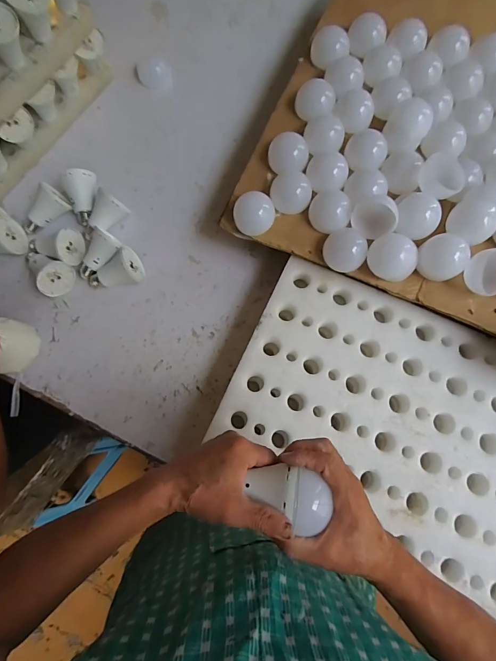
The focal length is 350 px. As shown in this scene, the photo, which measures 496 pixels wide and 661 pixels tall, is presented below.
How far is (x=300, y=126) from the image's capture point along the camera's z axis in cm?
61.2

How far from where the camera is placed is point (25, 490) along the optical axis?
0.779 meters

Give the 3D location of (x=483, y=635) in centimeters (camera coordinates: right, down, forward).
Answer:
(20.8, 27.0, 29.4)

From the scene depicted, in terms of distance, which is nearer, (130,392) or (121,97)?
(130,392)

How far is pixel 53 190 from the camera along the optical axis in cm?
66.2

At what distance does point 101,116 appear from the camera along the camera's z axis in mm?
763

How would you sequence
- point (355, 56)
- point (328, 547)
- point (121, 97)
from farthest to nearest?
point (121, 97)
point (355, 56)
point (328, 547)

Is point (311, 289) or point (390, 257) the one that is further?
point (311, 289)

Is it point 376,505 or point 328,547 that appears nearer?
point 328,547

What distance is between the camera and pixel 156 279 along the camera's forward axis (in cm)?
65.9

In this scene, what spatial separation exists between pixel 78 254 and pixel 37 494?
0.587 meters

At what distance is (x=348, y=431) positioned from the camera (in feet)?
1.682

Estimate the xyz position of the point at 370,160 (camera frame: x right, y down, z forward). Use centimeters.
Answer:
(19.4, -26.8, 57.5)

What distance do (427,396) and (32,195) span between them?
80.8 cm

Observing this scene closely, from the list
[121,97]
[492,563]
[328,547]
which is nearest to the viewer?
[328,547]

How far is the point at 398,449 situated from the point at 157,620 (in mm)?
378

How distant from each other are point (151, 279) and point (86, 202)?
194mm

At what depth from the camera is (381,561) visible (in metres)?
0.303

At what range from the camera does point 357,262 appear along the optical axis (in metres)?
0.542

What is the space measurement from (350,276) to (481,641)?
44.9cm

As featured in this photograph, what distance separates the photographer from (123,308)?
641mm

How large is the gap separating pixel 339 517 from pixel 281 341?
292 millimetres

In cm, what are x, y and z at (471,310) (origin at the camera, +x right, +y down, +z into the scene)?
(34.0, -2.9, 53.8)
